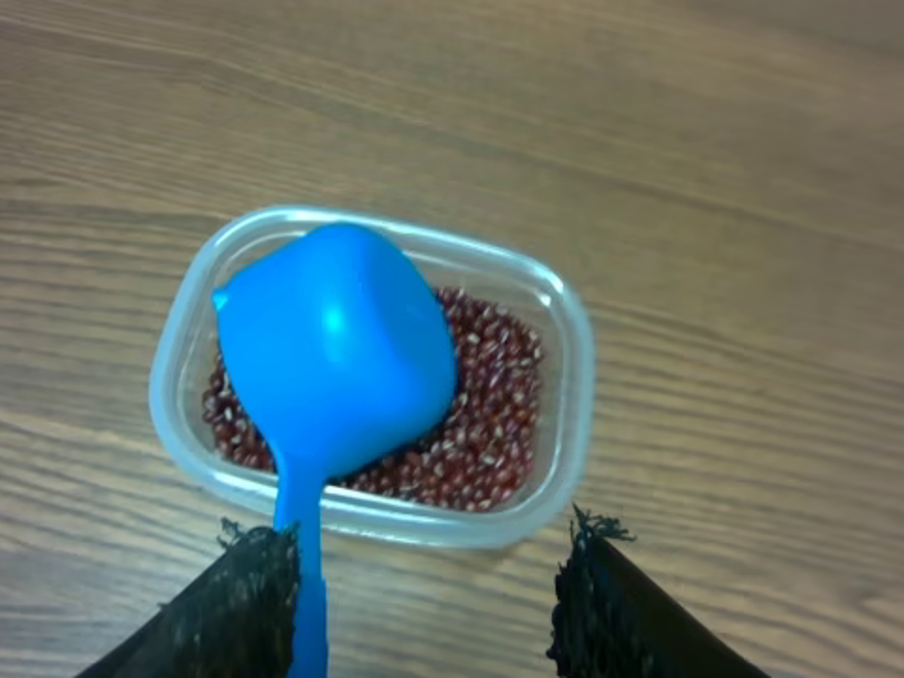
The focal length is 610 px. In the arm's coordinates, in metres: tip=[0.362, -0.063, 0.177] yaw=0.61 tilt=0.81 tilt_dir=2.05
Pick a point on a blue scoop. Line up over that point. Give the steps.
Blue scoop: pixel (336, 338)
Where the gripper would land: (377, 570)
Offset right in the image ≈ -0.021 m
Offset up in the image ≈ 0.065 m
Image right, in the arm's axes = (cos(yaw), sin(yaw)) = (cos(0.61), sin(0.61)) = (0.820, 0.573)
Image up, in the arm's axes = (-sin(yaw), cos(yaw)) = (-0.573, 0.820)
Move = offset right * image right + offset up * image up = -0.021 * (0.820, 0.573) + 0.065 * (-0.573, 0.820) = (-0.054, 0.041) m
Goal = tip + move = (0.362, -0.063) + (-0.054, 0.041) = (0.308, -0.022) m
Length of the move = sqrt((-0.054)^2 + 0.041^2) = 0.068 m
Lined up before moving (within 0.02 m)? 0.068 >= 0.02, so no
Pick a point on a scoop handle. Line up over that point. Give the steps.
Scoop handle: pixel (298, 500)
Where the gripper would land: (377, 570)
Offset right in the image ≈ -0.029 m
Offset up in the image ≈ 0.019 m
Image right, in the arm's axes = (cos(yaw), sin(yaw)) = (cos(0.61), sin(0.61)) = (0.820, 0.573)
Image up, in the arm's axes = (-sin(yaw), cos(yaw)) = (-0.573, 0.820)
Move = offset right * image right + offset up * image up = -0.029 * (0.820, 0.573) + 0.019 * (-0.573, 0.820) = (-0.035, -0.001) m
Goal = tip + move = (0.362, -0.063) + (-0.035, -0.001) = (0.327, -0.064) m
Length of the move = sqrt((-0.035)^2 + (-0.001)^2) = 0.035 m
Lined up before moving (within 0.02 m)? 0.035 >= 0.02, so no
